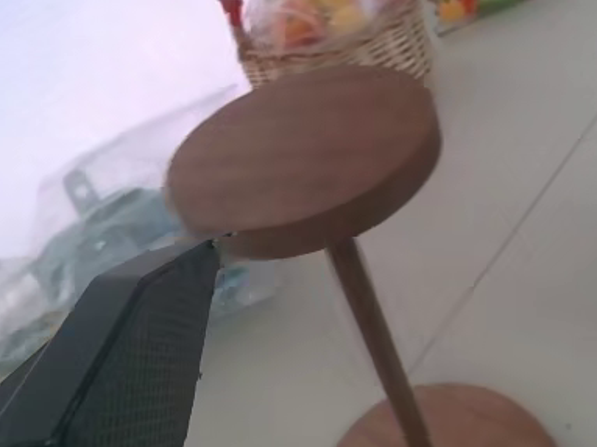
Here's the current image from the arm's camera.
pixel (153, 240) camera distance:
509 millimetres
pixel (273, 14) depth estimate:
568 millimetres
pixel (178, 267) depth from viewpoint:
85 millimetres
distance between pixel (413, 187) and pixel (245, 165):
49 millimetres
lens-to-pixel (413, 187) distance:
160 millimetres
